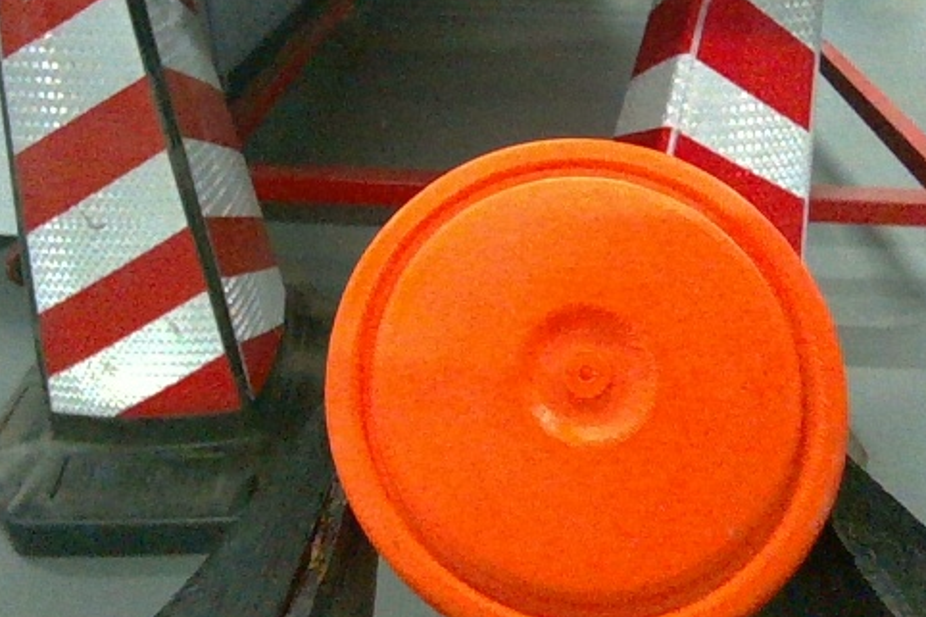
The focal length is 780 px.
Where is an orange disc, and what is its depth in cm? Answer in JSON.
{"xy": [588, 383], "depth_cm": 6.8}
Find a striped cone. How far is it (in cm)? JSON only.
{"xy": [127, 446], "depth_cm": 73.7}
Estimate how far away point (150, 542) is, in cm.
70.5
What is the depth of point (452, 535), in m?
0.065
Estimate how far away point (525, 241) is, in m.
0.067
